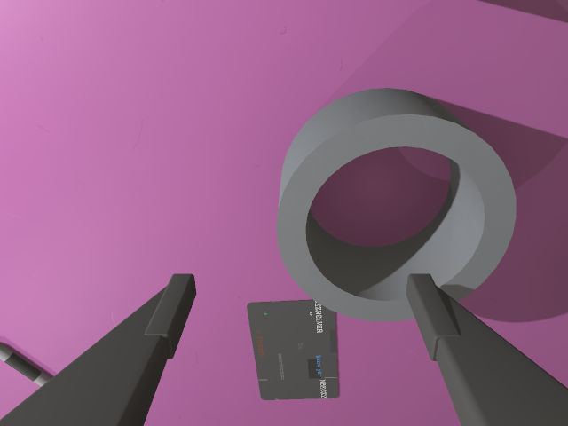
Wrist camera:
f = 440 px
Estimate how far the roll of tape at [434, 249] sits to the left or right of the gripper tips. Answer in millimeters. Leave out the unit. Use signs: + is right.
+69
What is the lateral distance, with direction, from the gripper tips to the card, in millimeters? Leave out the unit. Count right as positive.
-2
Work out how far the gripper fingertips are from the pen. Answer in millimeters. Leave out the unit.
251
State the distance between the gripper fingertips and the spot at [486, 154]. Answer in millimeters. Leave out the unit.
93
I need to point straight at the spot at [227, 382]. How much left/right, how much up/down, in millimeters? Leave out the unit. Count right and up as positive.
[-47, -153]
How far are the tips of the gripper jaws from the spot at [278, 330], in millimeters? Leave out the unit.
149
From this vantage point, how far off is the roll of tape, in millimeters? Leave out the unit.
224
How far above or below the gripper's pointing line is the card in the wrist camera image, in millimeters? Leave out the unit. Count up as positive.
-121
